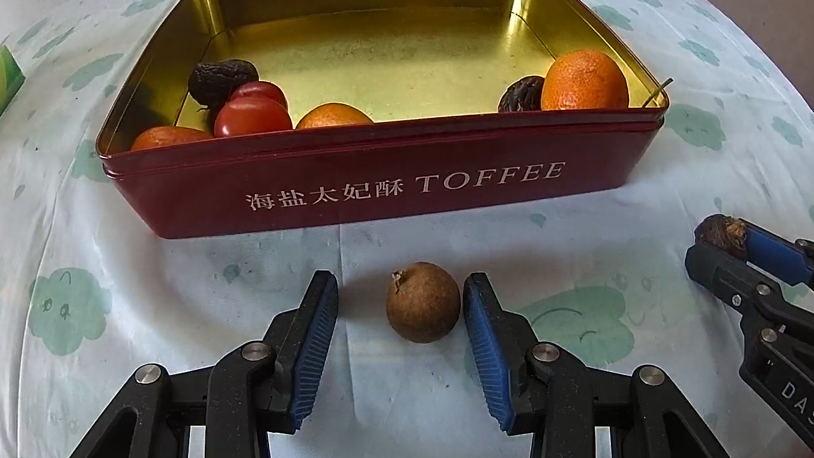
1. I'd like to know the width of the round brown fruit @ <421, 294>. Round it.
1 inch
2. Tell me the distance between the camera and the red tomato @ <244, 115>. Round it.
5 inches
